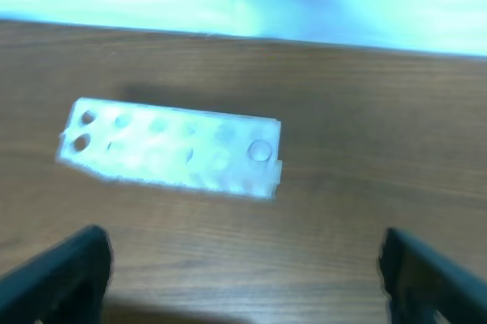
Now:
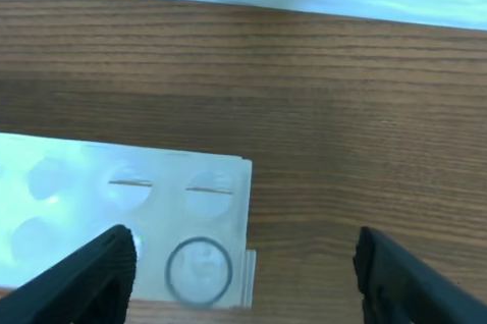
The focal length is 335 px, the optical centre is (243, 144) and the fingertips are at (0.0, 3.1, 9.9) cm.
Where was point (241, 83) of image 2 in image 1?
[276, 88]
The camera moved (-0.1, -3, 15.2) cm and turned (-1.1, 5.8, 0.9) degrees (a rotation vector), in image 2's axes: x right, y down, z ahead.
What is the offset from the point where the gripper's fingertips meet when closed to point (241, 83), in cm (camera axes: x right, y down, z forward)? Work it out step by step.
Same point in image 1: (276, 88)
Lens distortion: small
Corrected for the turn = (276, 88) rotated by (1.1, -5.8, -0.9) degrees = (241, 81)
Shift in y = 81 - 83 = -2 px, too small to triangulate
Depth ≈ 24.4 cm
Right of the camera = (x - centre x) * depth / focal length = (241 - 243) * 24.4 / 335 = -0.1 cm
Down from the camera = (y - centre y) * depth / focal length = (83 - 144) * 24.4 / 335 = -4.4 cm
From the fingertips = (right, down, depth) - fingertips = (-0.1, -4.4, 24.4) - (0.0, 3.1, 9.9) = (-0.1, -7.5, 14.5) cm
Between the fingers? no
